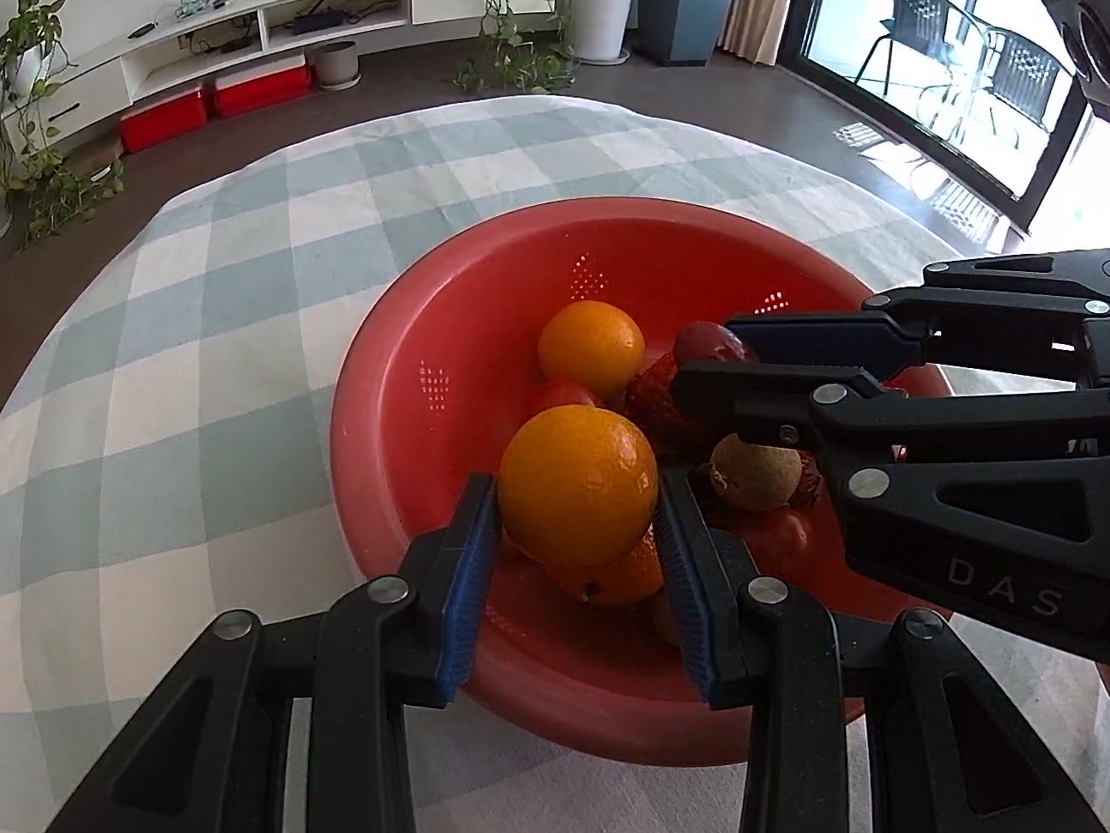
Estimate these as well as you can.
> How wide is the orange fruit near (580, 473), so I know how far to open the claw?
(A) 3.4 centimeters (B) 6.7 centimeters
A
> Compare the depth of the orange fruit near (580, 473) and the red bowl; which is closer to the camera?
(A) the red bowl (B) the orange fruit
B
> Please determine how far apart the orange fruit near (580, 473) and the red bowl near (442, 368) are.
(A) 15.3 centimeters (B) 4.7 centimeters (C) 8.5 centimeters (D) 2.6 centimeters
C
